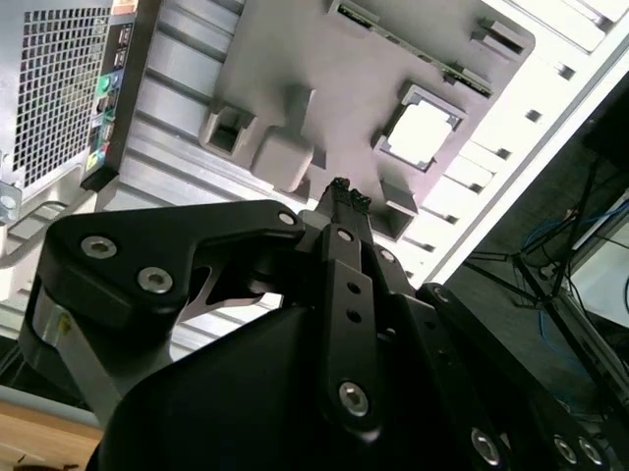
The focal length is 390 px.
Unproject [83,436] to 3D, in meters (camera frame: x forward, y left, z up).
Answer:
(0.845, 0.504, -0.445)

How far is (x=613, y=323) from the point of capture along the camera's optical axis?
4.973ft

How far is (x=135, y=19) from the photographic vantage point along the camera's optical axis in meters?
0.295

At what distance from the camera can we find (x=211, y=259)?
0.095 metres

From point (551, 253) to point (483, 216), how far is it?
1108mm

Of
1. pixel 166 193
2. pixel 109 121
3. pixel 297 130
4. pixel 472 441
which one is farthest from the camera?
pixel 166 193

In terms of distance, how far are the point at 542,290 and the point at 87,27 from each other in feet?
3.989

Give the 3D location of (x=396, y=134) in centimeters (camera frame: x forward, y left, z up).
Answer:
(33.2, -7.1, 8.4)

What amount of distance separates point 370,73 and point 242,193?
0.544 ft

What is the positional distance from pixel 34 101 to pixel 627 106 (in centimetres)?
141.1

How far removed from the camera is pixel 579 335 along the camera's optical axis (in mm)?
1055

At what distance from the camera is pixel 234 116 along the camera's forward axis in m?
0.334

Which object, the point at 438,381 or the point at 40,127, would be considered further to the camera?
the point at 40,127

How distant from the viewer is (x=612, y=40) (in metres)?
0.307

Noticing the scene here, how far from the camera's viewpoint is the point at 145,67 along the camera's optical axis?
1.036ft

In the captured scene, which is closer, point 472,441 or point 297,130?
point 472,441

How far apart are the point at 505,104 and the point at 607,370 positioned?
42.16 inches

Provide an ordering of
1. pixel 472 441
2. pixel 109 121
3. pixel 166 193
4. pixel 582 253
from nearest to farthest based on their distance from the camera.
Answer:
pixel 472 441
pixel 109 121
pixel 166 193
pixel 582 253

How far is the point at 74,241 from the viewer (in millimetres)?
73

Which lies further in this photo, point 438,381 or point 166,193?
point 166,193

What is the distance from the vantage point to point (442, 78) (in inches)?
12.64

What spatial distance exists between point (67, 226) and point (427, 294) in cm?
9.4

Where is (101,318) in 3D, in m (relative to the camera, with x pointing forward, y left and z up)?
(0.070, 0.038, -0.015)
